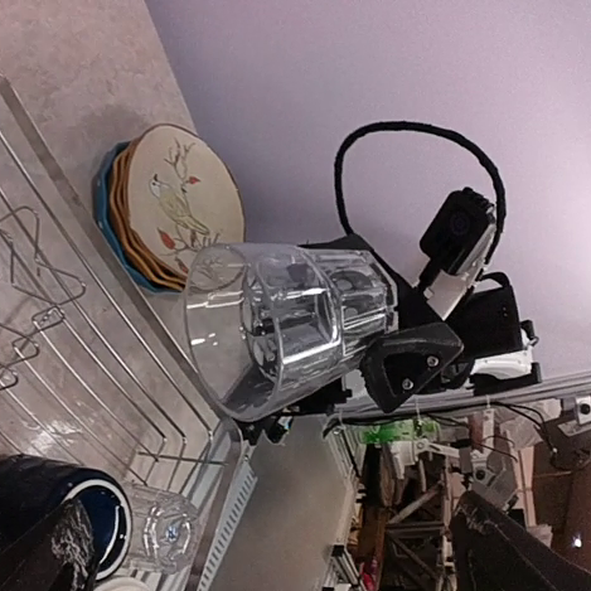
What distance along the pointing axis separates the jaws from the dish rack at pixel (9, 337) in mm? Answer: 227 mm forward.
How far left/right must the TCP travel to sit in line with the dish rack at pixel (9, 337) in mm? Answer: 217 mm left to line up with the dish rack at pixel (9, 337).
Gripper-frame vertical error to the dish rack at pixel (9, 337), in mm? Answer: For the arm to point straight at the dish rack at pixel (9, 337), its up/down shift in the tool frame is 86 mm down.
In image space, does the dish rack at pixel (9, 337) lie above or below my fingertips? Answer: In the image, the dish rack at pixel (9, 337) is above the fingertips.
